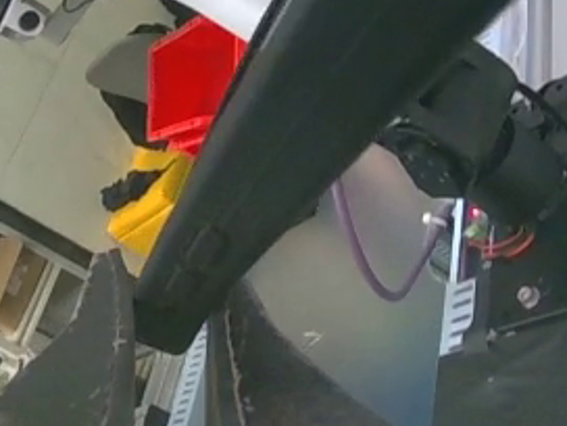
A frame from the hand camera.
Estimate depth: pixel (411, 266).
About 26.4 inches from the camera.
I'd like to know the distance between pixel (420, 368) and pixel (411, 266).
I'd say 3.9 inches.
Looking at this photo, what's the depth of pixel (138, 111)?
117.0 inches, roughly.
